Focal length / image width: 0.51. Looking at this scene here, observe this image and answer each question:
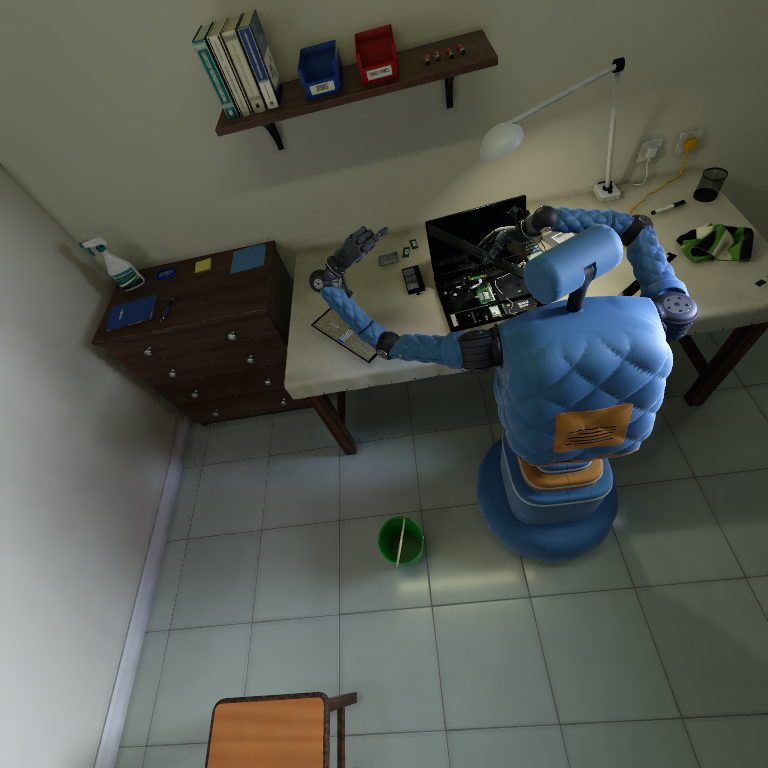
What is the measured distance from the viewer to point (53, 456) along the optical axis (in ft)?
5.33

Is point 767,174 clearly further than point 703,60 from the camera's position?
Yes

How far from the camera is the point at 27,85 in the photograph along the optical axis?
1.40 metres

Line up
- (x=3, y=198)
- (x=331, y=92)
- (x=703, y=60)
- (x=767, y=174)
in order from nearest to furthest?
(x=331, y=92)
(x=703, y=60)
(x=3, y=198)
(x=767, y=174)

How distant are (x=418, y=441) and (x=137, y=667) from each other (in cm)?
162.6

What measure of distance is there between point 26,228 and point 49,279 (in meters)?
0.20

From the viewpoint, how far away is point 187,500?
7.365ft

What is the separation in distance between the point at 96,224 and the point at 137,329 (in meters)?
0.53

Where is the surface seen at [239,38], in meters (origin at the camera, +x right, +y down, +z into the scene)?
(-0.417, -0.997, 1.194)

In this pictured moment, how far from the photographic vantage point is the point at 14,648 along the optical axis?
138.0 centimetres

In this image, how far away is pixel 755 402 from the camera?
193.5 cm

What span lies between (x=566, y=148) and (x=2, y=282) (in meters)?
2.24

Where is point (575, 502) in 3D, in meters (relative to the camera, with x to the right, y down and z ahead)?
(0.660, 0.408, 1.426)

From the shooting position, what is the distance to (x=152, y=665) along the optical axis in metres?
1.83

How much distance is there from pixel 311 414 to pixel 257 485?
1.582 ft

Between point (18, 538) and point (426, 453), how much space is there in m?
1.65

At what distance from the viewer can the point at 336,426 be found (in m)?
1.93

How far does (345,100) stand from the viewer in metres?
1.28

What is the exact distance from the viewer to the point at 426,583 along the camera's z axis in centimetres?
179.0

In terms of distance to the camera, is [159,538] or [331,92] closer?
[331,92]

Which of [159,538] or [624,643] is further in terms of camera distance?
[159,538]

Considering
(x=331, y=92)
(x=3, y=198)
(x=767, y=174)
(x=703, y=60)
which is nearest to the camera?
(x=331, y=92)

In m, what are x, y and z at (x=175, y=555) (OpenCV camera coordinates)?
(-1.051, 0.865, 2.087)
